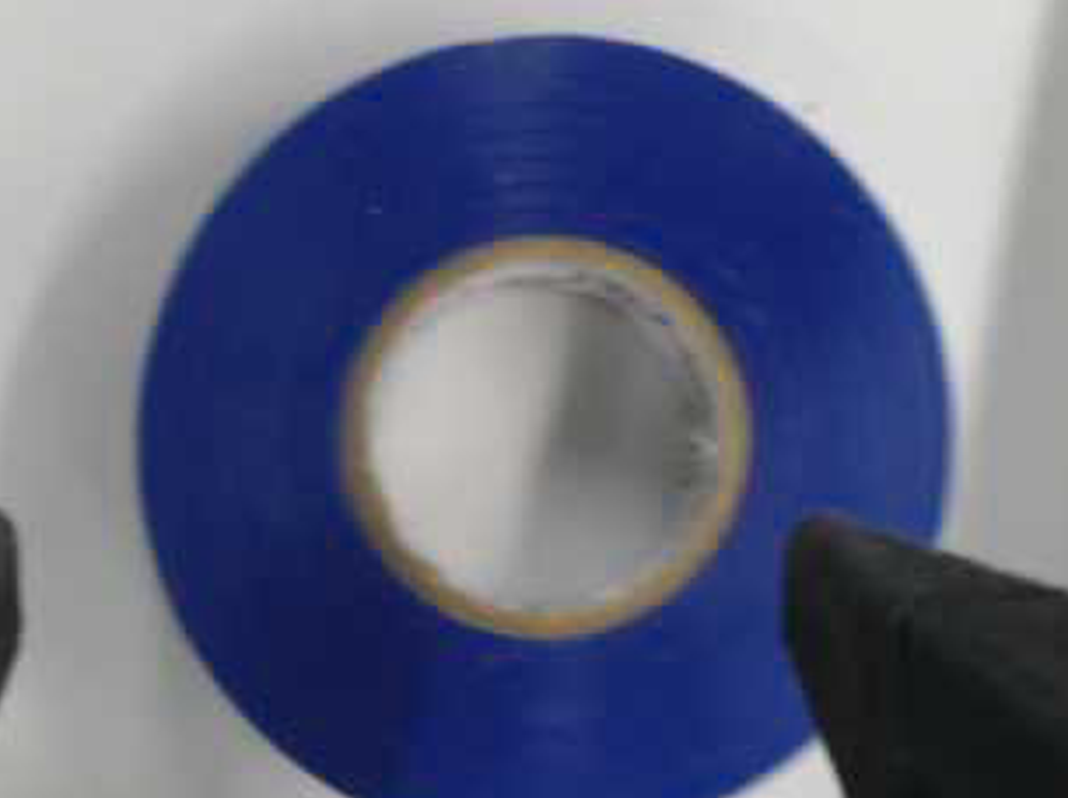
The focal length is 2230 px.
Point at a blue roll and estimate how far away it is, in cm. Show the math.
Pixel: (463, 729)
Opposite edges: (320, 779), (748, 89)
Size in pixels = √((748 - 320)² + (779 - 89)²) = 812 px
Real size ≈ 7.5 cm
Distance from the camera = focal length × real size / size in pixels = 2230 × 7.5 / 812 = 20.6 cm
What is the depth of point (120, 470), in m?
0.221
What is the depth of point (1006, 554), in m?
0.220
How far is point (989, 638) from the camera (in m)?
0.127
